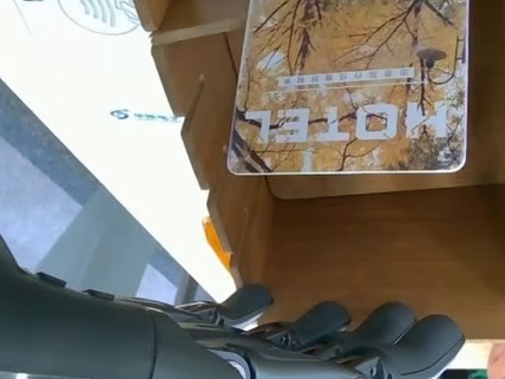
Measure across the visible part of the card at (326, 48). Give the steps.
True span ≈ 5.4 cm
Opposite edges: (243, 48), (466, 48)
Span in the image = 466 − 243 = 223 px
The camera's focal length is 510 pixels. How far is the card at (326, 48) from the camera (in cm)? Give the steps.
Depth = focal length × true span ÷ span in the image = 510 × 5.4 ÷ 223 = 12.3 cm
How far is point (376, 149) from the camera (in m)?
0.11
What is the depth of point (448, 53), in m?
0.11
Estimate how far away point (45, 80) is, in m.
0.29
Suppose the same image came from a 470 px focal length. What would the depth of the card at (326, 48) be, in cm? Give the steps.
Depth = focal length × true span ÷ span in the image = 470 × 5.4 ÷ 223 = 11.4 cm
